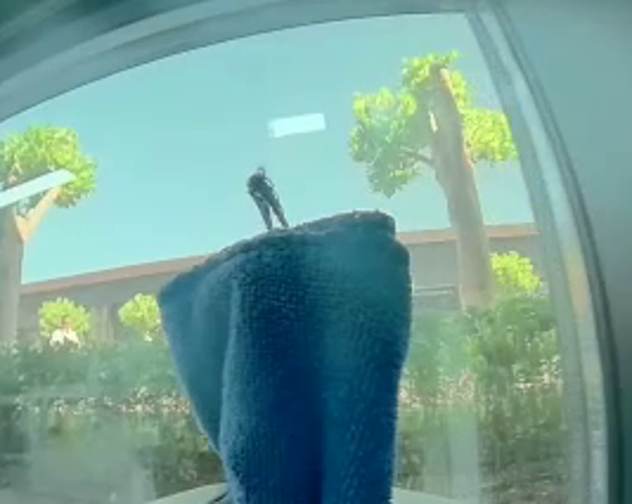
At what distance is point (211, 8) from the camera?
7.26 inches

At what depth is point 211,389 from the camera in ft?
0.28

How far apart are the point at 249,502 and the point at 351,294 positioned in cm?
5.4

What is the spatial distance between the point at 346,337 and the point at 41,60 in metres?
0.26

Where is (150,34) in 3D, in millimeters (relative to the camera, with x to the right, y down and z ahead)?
(-97, -134, 192)

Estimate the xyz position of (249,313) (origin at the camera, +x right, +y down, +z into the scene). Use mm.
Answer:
(-15, 14, 79)

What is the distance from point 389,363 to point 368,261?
24mm

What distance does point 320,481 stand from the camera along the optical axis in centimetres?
6.7

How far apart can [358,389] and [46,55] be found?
268 millimetres

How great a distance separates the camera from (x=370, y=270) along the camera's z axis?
8.1 centimetres

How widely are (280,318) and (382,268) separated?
0.03m

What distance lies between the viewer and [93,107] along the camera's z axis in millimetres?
212

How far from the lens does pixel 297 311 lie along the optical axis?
0.08 m

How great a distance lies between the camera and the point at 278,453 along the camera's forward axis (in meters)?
0.07

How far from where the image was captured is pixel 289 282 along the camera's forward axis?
80 mm

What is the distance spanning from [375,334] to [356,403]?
1.5 cm

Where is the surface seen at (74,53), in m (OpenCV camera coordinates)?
(-0.150, -0.132, 0.191)

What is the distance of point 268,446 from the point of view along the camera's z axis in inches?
2.76
